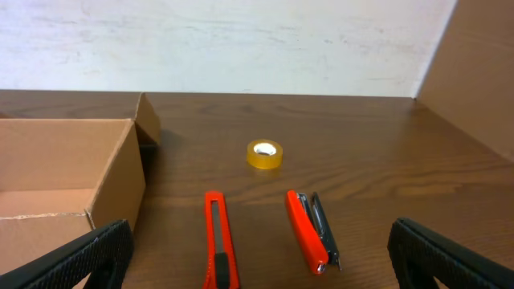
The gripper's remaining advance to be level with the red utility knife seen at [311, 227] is six inches.
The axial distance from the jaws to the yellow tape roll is twelve inches.
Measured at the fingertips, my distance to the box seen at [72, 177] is twelve inches.
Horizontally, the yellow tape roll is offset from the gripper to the right.
